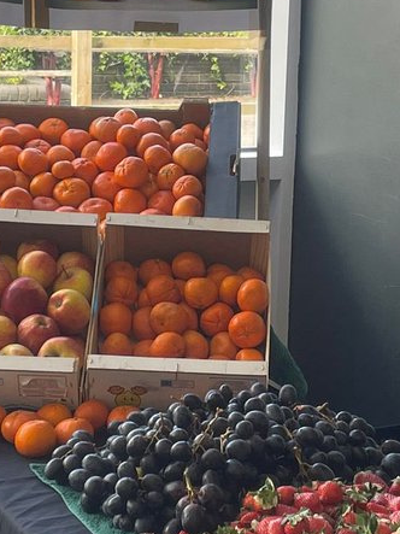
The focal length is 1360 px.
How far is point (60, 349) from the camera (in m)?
2.441
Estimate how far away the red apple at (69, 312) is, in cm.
252.9
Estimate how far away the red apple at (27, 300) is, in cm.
253.7
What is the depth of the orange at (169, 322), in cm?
255.5
